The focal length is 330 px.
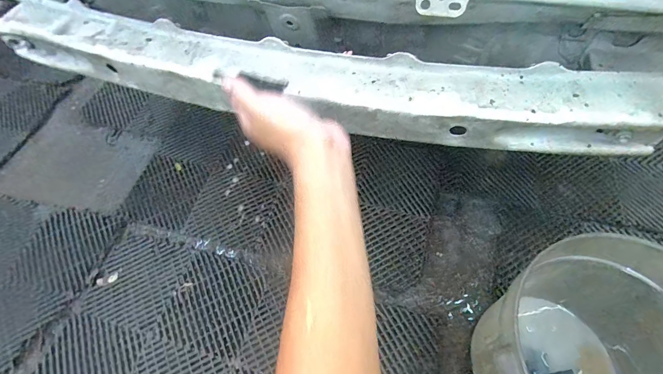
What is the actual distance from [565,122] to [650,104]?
0.102 m

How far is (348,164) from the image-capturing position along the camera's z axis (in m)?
0.311

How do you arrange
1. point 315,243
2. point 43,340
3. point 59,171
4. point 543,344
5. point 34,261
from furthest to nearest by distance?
point 59,171 → point 34,261 → point 43,340 → point 543,344 → point 315,243

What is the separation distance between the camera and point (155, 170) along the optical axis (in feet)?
3.089

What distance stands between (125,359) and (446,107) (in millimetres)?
798

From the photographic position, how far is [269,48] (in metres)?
0.470

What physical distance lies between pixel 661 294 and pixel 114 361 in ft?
3.308

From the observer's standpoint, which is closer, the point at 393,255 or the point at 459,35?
the point at 459,35

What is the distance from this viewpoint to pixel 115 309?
767 millimetres

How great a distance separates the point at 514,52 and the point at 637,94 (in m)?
0.174

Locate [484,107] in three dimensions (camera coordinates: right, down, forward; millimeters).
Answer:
(191, -98, 406)

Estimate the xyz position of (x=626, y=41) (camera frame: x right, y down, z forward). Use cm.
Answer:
(39.8, -19.6, 43.4)

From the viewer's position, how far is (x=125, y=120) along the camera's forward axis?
104.5 centimetres

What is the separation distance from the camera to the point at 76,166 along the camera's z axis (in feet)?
3.192

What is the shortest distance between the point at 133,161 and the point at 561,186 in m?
1.177

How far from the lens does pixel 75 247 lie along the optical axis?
839 mm

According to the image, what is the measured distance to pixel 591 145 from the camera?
1.393ft

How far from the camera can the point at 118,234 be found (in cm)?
86.1

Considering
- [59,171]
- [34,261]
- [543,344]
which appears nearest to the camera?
[543,344]

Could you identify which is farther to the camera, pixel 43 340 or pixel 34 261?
pixel 34 261

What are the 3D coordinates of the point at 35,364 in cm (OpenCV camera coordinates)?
(-61.3, 37.0, 71.5)

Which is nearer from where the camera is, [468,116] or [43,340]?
[468,116]

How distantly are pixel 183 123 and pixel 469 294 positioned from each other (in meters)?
0.906
